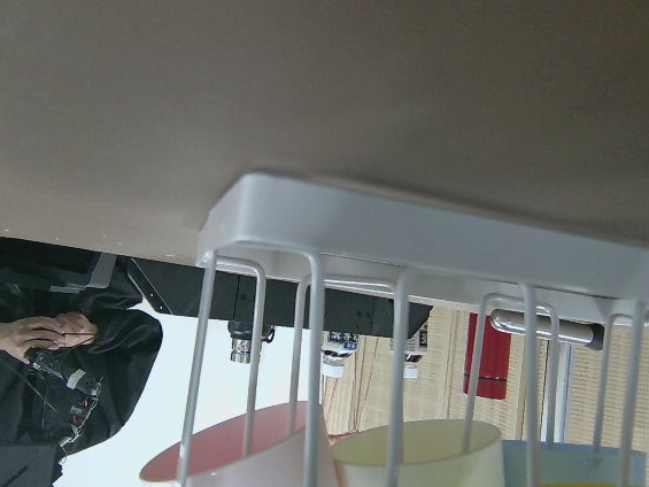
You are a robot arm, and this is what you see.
Of the point at (179,470) and the point at (201,68), which is a longer way from the camera?
a: the point at (179,470) b: the point at (201,68)

a

How far from the camera would you say the point at (286,71) is?
a: 7 cm b: 14 cm

a

Tell me: the point at (137,38) or the point at (55,279), which is nearer the camera?
a: the point at (55,279) b: the point at (137,38)

b

Say the depth of the point at (493,101).
a: 4 cm b: 3 cm c: 2 cm d: 7 cm

d

Estimate the distance that separates the point at (179,470) and the point at (201,68).
a: 13 cm b: 21 cm

a

Can you estimate how far the point at (493,101) is from the point at (55,279)?
a: 216 cm b: 461 cm c: 47 cm d: 101 cm

c

